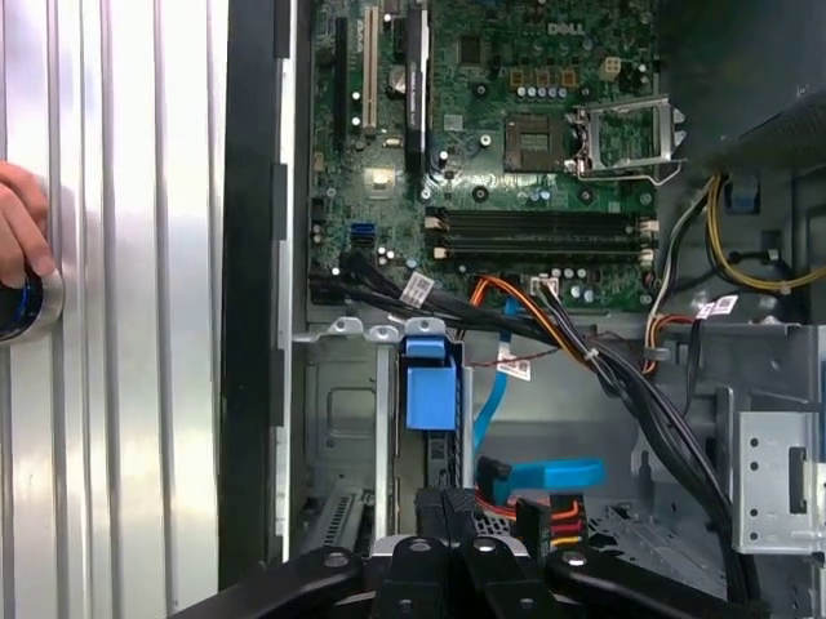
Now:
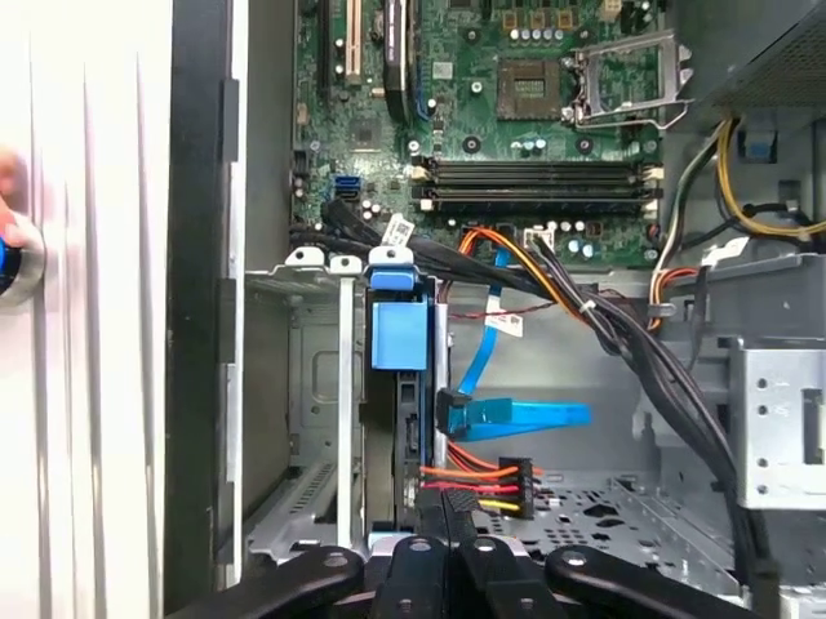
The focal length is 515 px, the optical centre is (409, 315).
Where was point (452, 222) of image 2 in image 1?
[462, 268]
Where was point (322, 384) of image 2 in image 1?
[336, 419]
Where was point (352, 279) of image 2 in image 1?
[389, 346]
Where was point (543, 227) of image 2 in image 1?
[548, 275]
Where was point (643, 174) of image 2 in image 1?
[639, 226]
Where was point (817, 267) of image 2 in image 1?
[802, 336]
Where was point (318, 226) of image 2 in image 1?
[335, 271]
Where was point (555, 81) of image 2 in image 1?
[559, 136]
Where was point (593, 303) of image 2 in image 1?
[596, 351]
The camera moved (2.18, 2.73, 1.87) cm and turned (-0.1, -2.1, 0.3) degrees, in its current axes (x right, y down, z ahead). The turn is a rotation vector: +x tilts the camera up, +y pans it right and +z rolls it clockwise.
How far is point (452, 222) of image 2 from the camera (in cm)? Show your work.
In image 1: (462, 268)
Lens distortion: small
With the camera's turn undone = (462, 268) rotated by (0.1, 2.1, -0.3) degrees = (481, 267)
Shift in y = 267 - 222 = 45 px
Pixels from centre = 267 - 315 = -48 px
Depth = (focal length * move down - pixels from centre * move ahead) / shift = (515 * 2.73 - (-48) * 1.87) / 45 = (1405.95 - (-89.76)) / 45 = 1495.71 / 45 = 33.2 cm
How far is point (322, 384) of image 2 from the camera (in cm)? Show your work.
In image 1: (336, 419)
Lens distortion: small
With the camera's turn undone = (336, 419) rotated by (0.1, 2.1, -0.3) degrees = (356, 418)
Shift in x = 356 - 322 = 34 px
Pixels from centre = 356 - 409 = -53 px
Depth = (focal length * move right - pixels from centre * move ahead) / shift = (515 * 2.18 - (-53) * 1.87) / 34 = (1122.7 - (-99.11)) / 34 = 1221.81 / 34 = 35.9 cm
